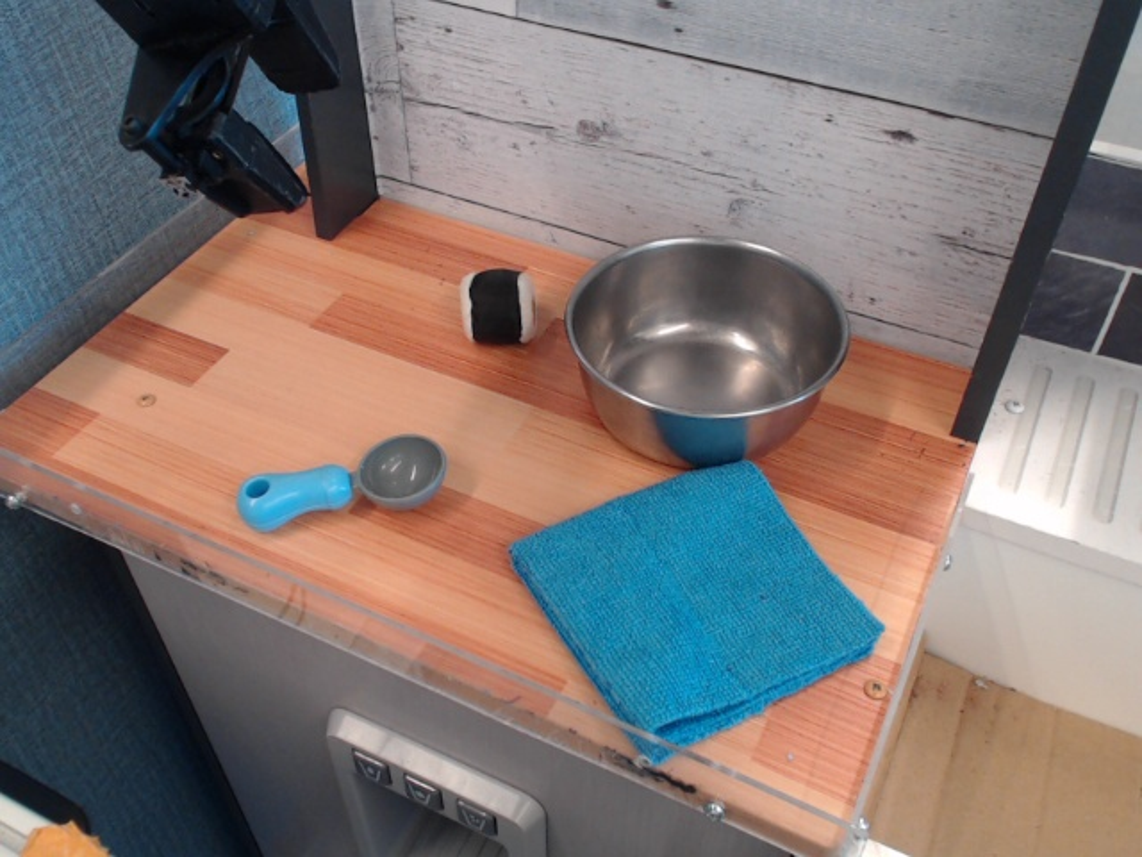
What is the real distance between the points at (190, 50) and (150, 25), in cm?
1.3
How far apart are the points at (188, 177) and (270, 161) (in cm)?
3.1
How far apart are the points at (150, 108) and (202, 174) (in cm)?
2.5
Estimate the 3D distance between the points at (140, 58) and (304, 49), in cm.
6.5
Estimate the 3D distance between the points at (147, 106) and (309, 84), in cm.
8.9
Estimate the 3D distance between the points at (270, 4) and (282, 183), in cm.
5.9
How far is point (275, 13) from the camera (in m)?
0.367
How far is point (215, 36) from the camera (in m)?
0.322
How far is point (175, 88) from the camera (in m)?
0.318
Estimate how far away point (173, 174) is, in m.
0.331
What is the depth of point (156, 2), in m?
0.313
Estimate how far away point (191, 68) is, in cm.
32.0
